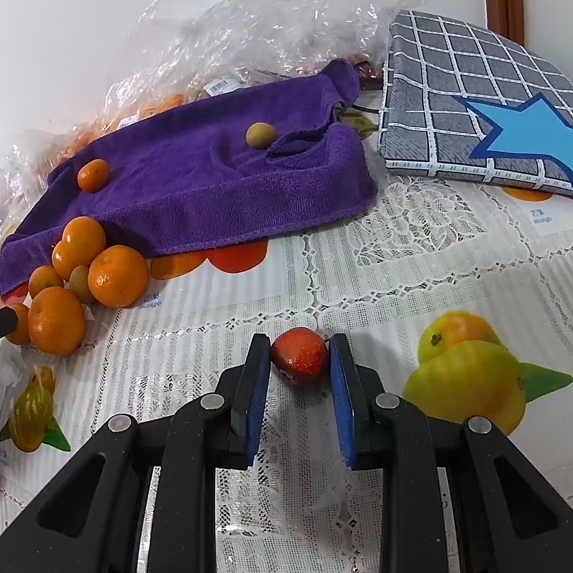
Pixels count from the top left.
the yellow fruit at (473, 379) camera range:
103 mm
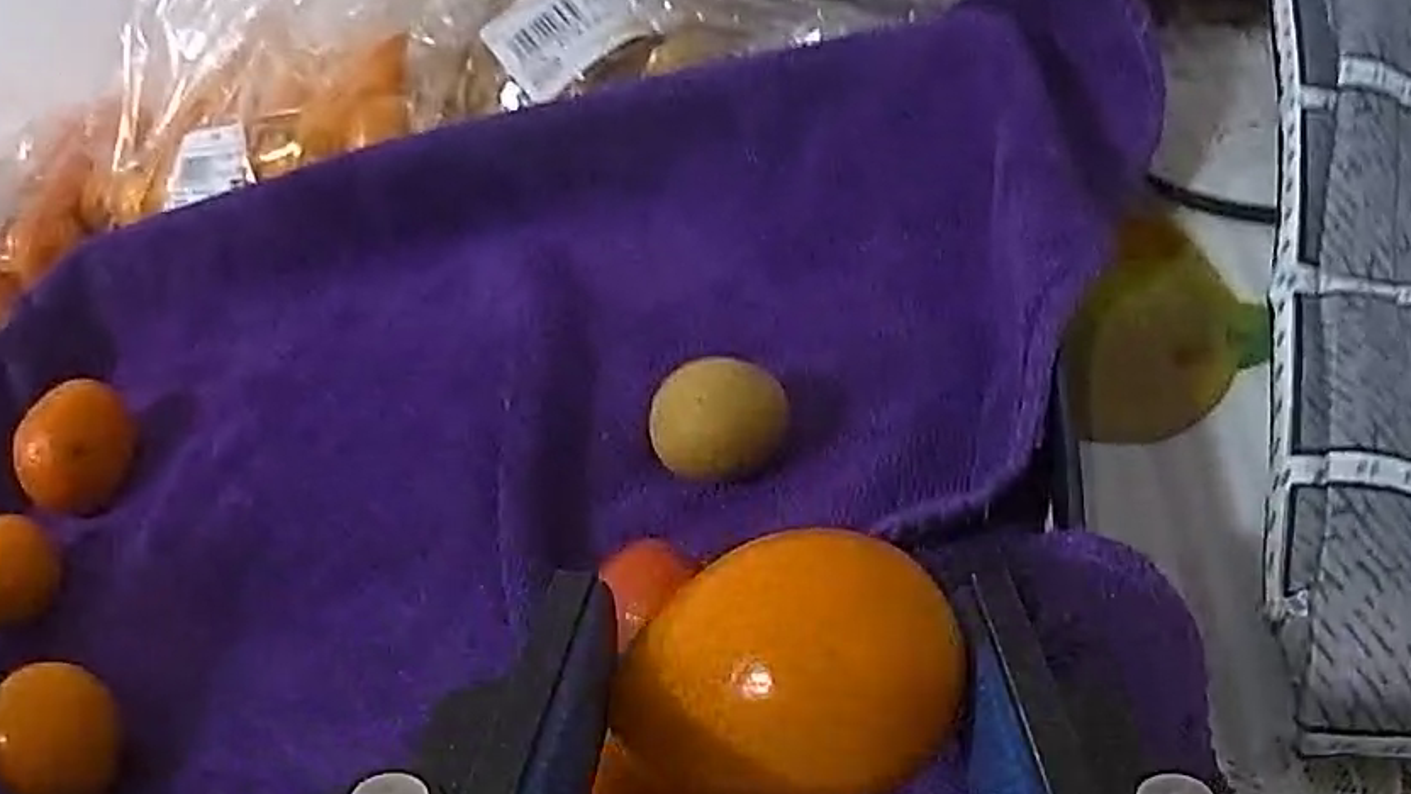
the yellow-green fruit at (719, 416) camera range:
187 mm
